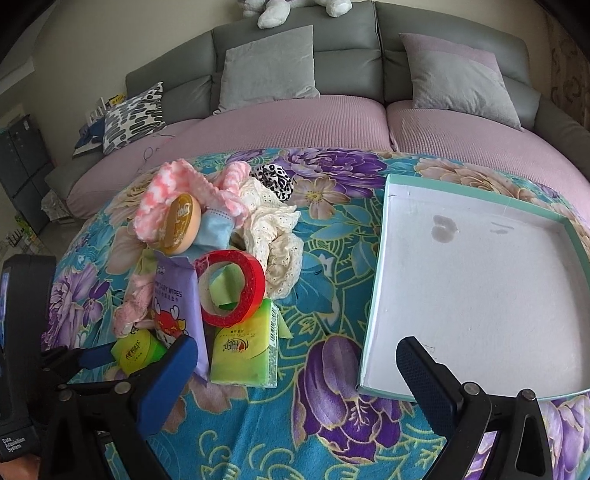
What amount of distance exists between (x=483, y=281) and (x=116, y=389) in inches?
10.65

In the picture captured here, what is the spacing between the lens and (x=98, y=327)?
20.8cm

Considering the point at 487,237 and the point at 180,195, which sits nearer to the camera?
the point at 180,195

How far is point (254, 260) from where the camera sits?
0.160m

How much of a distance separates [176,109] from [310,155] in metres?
1.057

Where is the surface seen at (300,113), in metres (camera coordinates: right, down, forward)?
(0.015, -0.343, 0.584)

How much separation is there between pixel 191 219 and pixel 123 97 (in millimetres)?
2032

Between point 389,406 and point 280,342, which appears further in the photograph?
point 280,342

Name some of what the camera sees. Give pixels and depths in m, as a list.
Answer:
- shallow teal-rimmed tray [375, 288]: 0.165 m

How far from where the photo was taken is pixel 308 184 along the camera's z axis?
0.325m

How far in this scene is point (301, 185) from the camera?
32.7 centimetres

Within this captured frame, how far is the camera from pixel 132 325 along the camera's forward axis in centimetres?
16.2

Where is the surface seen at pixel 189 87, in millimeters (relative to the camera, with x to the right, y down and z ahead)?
(-543, -818, 983)

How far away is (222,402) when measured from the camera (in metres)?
0.145

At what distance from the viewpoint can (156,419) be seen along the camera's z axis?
0.180 ft

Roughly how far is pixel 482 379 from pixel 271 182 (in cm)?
29.3

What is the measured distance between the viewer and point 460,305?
164 millimetres

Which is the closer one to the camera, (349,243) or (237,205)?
(237,205)
